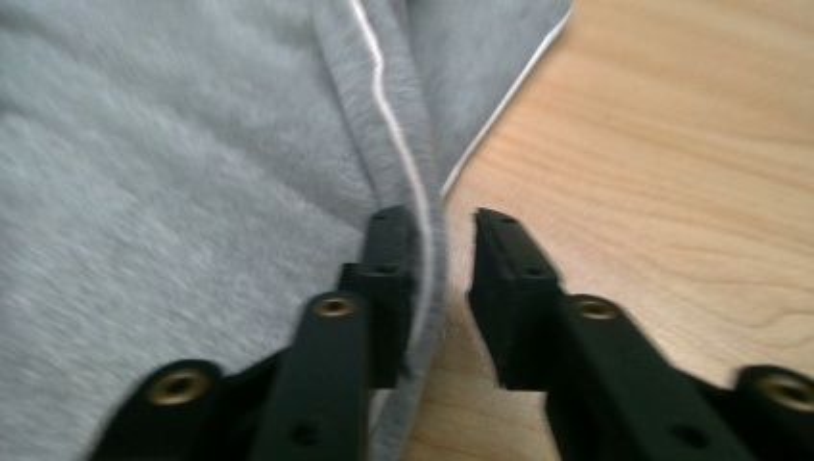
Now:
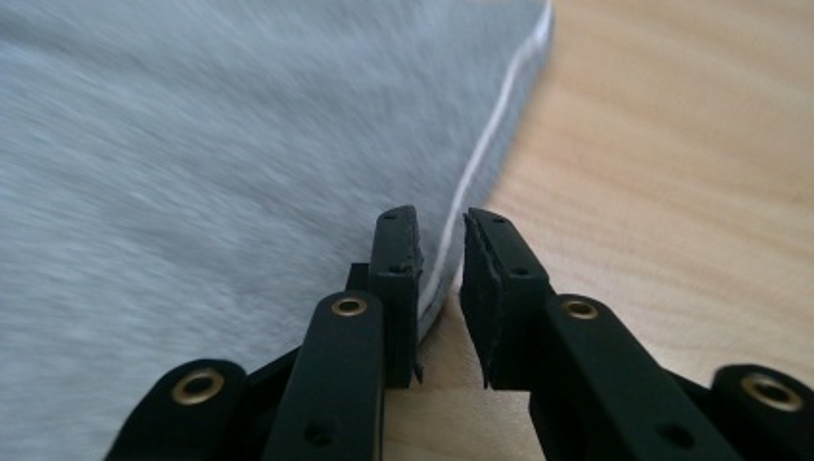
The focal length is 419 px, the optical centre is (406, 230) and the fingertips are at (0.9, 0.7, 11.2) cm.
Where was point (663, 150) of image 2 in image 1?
[687, 106]
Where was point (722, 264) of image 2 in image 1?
[753, 206]
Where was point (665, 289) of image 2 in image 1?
[698, 231]
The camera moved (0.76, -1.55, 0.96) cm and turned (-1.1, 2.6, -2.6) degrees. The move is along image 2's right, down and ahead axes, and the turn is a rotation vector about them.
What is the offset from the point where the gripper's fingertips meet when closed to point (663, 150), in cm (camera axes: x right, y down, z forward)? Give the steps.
Same point in image 1: (687, 106)
Lens distortion: small
Corrected for the turn = (687, 106) rotated by (1.1, -2.6, 2.6) degrees = (667, 113)
Parallax in y = 113 - 150 = -37 px
Pixels from centre = 113 - 230 = -117 px
Depth = (focal length * move down - pixels from centre * move ahead) / parallax = (419 * (-1.55) - (-117) * 0.96) / (-37) = (-649.45 - (-112.32)) / (-37) = -537.13 / (-37) = 14.5 cm
Right of the camera = (x - centre x) * depth / focal length = (663 - 406) * 14.5 / 419 = 8.9 cm
Down from the camera = (y - centre y) * depth / focal length = (150 - 230) * 14.5 / 419 = -2.8 cm
From the fingertips = (right, down, depth) - fingertips = (8.9, -2.8, 14.5) - (0.9, 0.7, 11.2) = (8.0, -3.5, 3.3) cm
Would closing now pinch that exact spot? no
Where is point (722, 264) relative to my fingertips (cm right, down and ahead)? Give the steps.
Same point in image 1: (753, 206)
Lens distortion: small
Corrected for the turn = (753, 206) rotated by (1.1, -2.6, 2.6) degrees = (723, 214)
Parallax in y = 214 - 264 = -50 px
Pixels from centre = 214 - 230 = -16 px
Depth = (focal length * move down - pixels from centre * move ahead) / parallax = (419 * (-1.55) - (-16) * 0.96) / (-50) = (-649.45 - (-15.36)) / (-50) = -634.09 / (-50) = 12.7 cm
Right of the camera = (x - centre x) * depth / focal length = (722 - 406) * 12.7 / 419 = 9.6 cm
Down from the camera = (y - centre y) * depth / focal length = (264 - 230) * 12.7 / 419 = 1.0 cm
From the fingertips = (right, down, depth) - fingertips = (9.6, 1.0, 12.7) - (0.9, 0.7, 11.2) = (8.7, 0.3, 1.5) cm
Would closing now pinch that exact spot? no
